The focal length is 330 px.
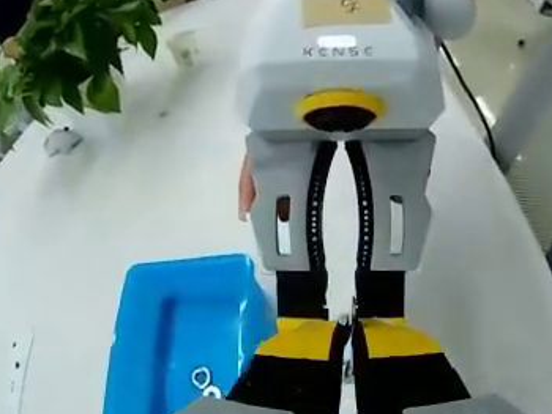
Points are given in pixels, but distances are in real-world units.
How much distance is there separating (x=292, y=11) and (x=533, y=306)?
0.266 metres

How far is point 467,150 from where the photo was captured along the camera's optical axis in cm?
32.3

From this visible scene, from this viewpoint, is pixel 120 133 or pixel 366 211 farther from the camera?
pixel 120 133

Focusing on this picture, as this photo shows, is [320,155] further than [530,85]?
No

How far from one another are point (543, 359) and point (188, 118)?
0.568 m

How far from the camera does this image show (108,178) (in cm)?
49.0

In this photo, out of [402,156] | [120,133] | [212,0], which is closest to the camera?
[402,156]

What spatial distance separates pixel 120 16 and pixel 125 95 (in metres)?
0.319

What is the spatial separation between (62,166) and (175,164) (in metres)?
0.327

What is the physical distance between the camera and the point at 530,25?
1937 millimetres

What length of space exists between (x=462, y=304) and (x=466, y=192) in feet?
0.397

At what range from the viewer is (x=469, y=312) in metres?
0.217

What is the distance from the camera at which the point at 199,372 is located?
25.0 cm

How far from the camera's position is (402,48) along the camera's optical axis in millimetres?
77

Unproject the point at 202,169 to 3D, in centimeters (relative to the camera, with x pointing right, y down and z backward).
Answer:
(-9.8, -4.8, -43.1)

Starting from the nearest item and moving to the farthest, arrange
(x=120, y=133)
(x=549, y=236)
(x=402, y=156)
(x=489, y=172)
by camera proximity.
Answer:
1. (x=402, y=156)
2. (x=549, y=236)
3. (x=489, y=172)
4. (x=120, y=133)

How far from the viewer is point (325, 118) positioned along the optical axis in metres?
0.097

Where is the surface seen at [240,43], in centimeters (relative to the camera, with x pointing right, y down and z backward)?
(-9.9, -38.5, -72.5)

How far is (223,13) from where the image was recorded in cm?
101.3

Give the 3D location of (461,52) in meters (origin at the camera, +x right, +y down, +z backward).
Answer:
(1.273, -1.085, -1.883)

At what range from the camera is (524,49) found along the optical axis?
67.36 inches

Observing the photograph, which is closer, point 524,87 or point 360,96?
point 360,96

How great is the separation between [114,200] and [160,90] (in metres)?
0.324
